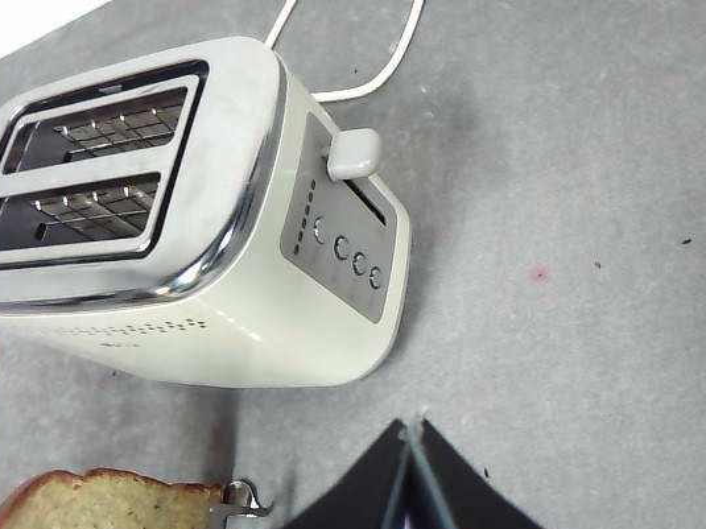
> In the camera's view, which way, left or right, should the toaster located at [194, 231] be pushed to move it away from the gripper?
Left.
> Between the bread slice located at [62, 515] and the toaster located at [194, 231], which has the smaller pixel column number, counting from the image's left edge: the toaster located at [194, 231] or the bread slice located at [62, 515]?
The bread slice.
> Moving your eyes downward from the top of the picture, which do you hit first: the toaster located at [194, 231] or the bread slice located at [62, 515]?
The toaster.
> If the camera pans steadily, which direction, right or left, makes the bread slice located at [62, 515] drop out of view soonest?
Right.
